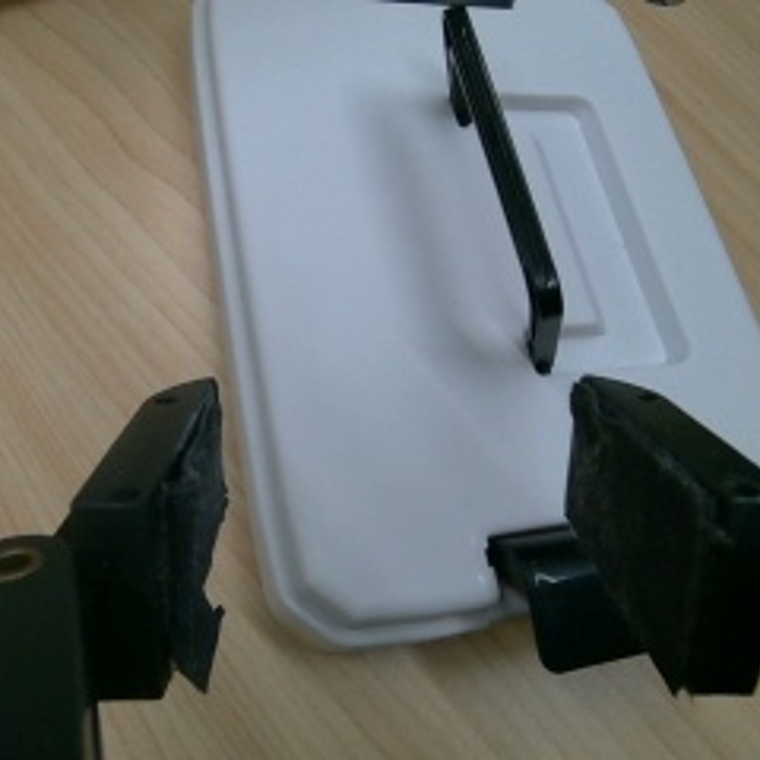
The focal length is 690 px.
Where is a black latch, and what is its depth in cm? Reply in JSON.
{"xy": [530, 562], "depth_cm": 17.3}
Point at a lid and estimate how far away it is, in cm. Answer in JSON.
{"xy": [381, 318], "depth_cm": 20.4}
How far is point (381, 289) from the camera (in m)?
0.208
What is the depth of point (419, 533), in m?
0.179
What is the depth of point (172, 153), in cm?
24.3
